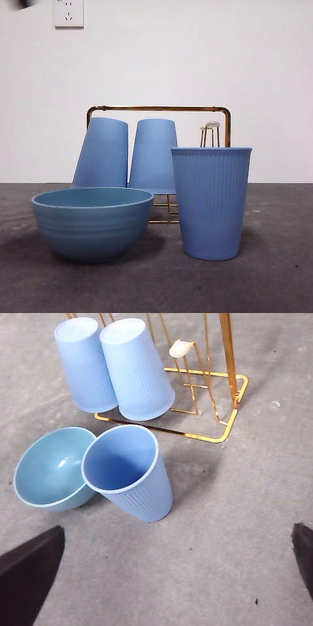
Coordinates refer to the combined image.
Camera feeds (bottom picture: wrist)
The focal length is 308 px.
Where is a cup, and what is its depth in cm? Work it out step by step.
Location: (128, 472)
Edge pixels: (92, 442), (172, 492)
Span in the image = sqrt((172 - 92)**2 + (492 - 442)**2) = 94 px
Physical span ~ 10.8 cm
Distance = focal length * physical span / span in the image = 308 * 10.8 / 94 = 35.4 cm
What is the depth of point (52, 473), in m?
0.442
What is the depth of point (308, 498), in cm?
34.8
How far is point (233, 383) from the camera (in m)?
0.408
